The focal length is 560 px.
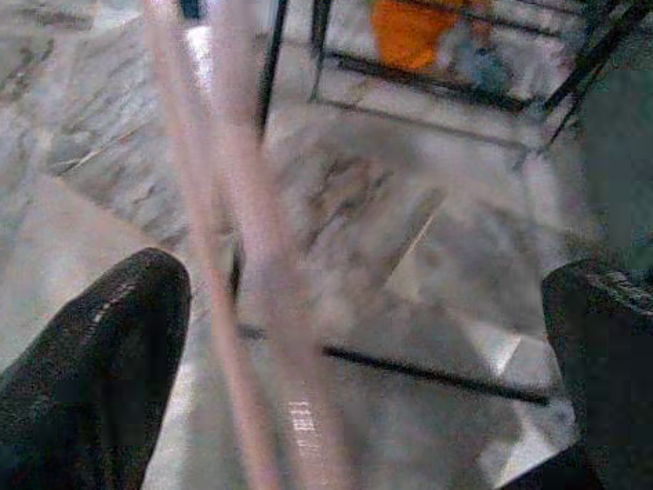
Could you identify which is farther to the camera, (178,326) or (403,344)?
(403,344)

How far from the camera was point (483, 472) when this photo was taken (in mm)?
798

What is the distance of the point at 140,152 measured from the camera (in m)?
1.04

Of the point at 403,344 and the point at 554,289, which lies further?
the point at 403,344

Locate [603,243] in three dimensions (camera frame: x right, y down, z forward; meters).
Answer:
(0.550, -0.003, 1.103)

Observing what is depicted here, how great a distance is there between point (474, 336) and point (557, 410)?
0.17 meters

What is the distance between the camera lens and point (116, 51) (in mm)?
1208

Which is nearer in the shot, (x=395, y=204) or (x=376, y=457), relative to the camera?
(x=376, y=457)

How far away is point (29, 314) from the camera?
82.2cm

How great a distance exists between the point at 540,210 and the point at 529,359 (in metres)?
0.35

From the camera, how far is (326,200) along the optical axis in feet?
3.45

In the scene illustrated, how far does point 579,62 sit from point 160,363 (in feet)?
4.04

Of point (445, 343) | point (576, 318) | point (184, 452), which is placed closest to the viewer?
point (576, 318)

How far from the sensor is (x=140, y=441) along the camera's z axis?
3.07 inches

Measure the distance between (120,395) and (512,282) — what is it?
100.4 centimetres

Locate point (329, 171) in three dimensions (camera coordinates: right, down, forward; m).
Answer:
(0.006, -0.144, 1.100)

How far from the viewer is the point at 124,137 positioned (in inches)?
41.60

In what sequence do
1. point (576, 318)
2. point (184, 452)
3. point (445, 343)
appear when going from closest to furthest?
point (576, 318) → point (184, 452) → point (445, 343)

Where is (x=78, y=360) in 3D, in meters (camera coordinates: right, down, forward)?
(-0.029, 0.014, 0.065)

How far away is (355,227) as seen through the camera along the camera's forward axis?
1024 millimetres

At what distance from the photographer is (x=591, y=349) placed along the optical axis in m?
0.09

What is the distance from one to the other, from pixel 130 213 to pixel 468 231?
2.025ft
